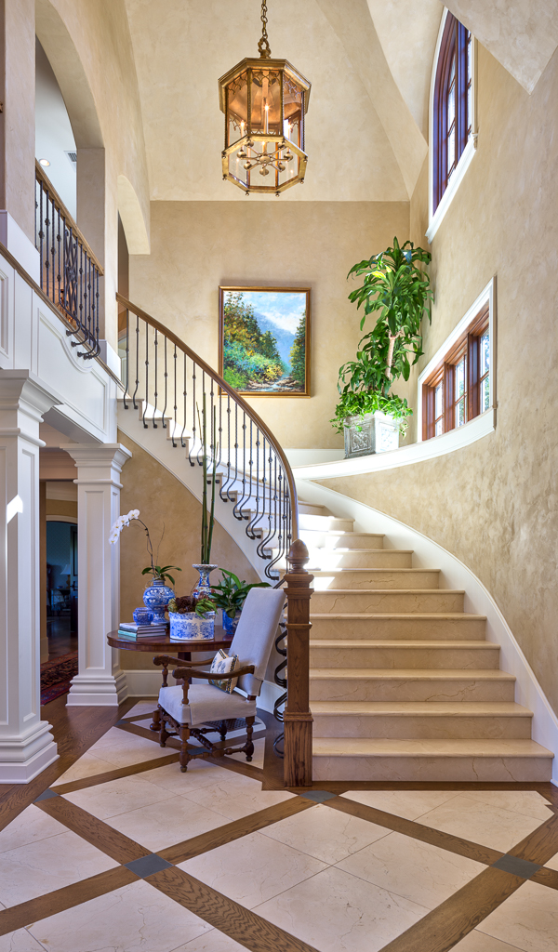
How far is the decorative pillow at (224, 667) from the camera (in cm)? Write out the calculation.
Endpoints: (234, 654), (219, 688)
Actual size ~ 23.0 cm
Apparent size = sqrt((234 - 219)**2 + (688 - 654)**2) = 37 px
Focal length ~ 660 px
Distance = focal length * actual size / apparent size = 660 * 23.0 / 37 = 410.3 cm
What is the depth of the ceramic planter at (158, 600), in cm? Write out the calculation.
Endpoints: (158, 580), (158, 625)
Actual size ~ 32.2 cm
Apparent size = 625 - 580 = 45 px
Distance = focal length * actual size / apparent size = 660 * 32.2 / 45 = 472.3 cm
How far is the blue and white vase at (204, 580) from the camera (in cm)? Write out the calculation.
Endpoints: (208, 563), (208, 596)
Actual size ~ 22.6 cm
Apparent size = 596 - 563 = 33 px
Distance = focal length * actual size / apparent size = 660 * 22.6 / 33 = 452.0 cm
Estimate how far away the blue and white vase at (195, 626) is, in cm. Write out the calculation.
Endpoints: (170, 626), (214, 626)
Actual size ~ 28.6 cm
Apparent size = 214 - 170 = 44 px
Distance = focal length * actual size / apparent size = 660 * 28.6 / 44 = 429.0 cm
